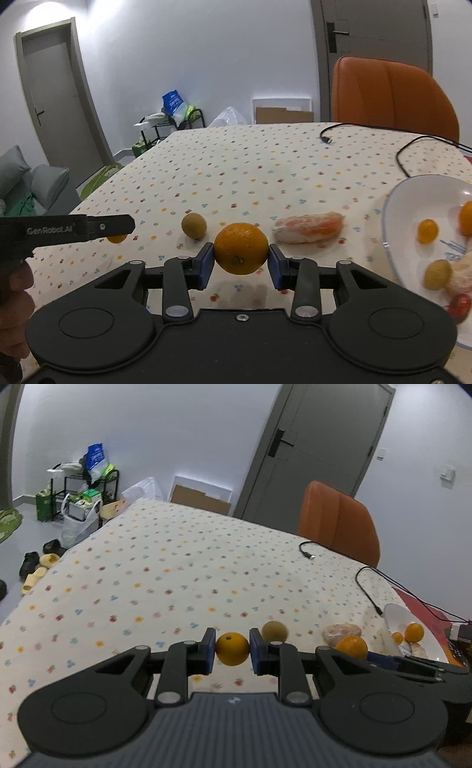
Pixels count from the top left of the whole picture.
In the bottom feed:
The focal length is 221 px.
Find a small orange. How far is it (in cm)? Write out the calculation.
Pixel: (232, 648)
Edge pixels: (232, 632), (232, 666)
Size in pixels = 666 - 632 = 34 px
Actual size ~ 2.1 cm
Distance from the camera = focal length * actual size / size in pixels = 221 * 2.1 / 34 = 13.7 cm
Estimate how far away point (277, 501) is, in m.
1.630
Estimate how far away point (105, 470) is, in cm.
131.5
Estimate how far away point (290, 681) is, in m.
0.070
